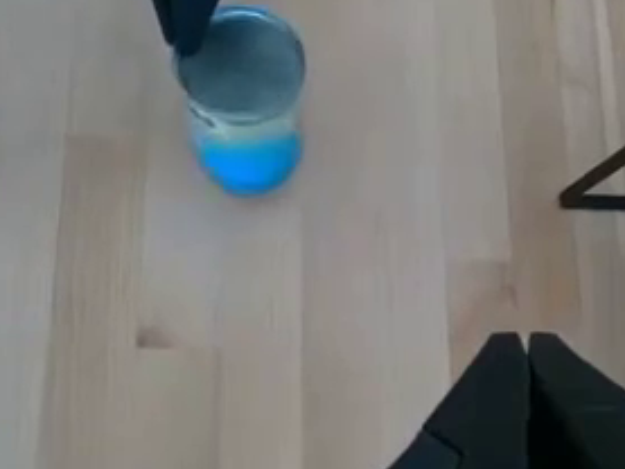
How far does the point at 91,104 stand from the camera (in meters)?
0.483

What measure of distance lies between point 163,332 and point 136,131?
12.7cm

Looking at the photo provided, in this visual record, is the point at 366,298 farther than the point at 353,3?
No

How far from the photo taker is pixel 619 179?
0.510 metres

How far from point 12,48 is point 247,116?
7.28 inches

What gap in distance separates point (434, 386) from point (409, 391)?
0.053 feet

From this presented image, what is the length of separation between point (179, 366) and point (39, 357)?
2.94 inches

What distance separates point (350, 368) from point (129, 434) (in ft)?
0.425

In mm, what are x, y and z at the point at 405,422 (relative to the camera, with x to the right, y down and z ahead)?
(57, 115, 448)

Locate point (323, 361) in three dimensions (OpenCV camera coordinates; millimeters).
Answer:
(8, 77, 454)

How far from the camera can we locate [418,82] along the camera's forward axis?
0.513 m

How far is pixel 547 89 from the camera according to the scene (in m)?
0.523

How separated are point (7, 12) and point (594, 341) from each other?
0.430 meters

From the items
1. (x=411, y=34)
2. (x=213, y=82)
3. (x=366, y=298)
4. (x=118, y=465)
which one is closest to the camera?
(x=213, y=82)

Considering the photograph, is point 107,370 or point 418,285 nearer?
point 107,370

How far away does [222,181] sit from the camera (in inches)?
18.36

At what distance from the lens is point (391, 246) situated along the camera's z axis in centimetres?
47.8

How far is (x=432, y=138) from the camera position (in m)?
0.502

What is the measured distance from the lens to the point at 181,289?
458 mm

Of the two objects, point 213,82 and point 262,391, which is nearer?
point 213,82

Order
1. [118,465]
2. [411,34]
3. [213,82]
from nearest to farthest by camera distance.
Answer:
[213,82] < [118,465] < [411,34]

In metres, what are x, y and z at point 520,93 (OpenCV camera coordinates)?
(0.151, -0.103, 0.519)

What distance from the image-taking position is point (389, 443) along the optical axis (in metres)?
0.444
